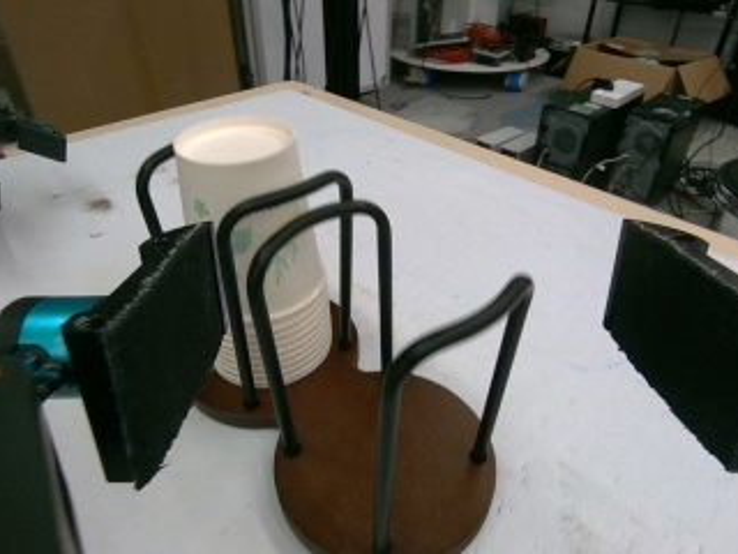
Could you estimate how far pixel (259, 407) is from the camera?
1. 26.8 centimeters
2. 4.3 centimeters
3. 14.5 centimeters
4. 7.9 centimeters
1
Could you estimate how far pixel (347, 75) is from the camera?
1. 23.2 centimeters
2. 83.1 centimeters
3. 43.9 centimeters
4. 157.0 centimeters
4
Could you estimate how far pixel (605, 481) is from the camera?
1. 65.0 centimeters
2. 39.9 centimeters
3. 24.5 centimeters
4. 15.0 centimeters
3
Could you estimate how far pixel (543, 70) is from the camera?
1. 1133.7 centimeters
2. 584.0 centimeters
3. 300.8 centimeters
3
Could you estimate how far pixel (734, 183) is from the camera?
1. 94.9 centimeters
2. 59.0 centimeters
1
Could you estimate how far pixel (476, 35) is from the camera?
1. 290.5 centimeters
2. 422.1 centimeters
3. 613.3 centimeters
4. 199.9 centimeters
1
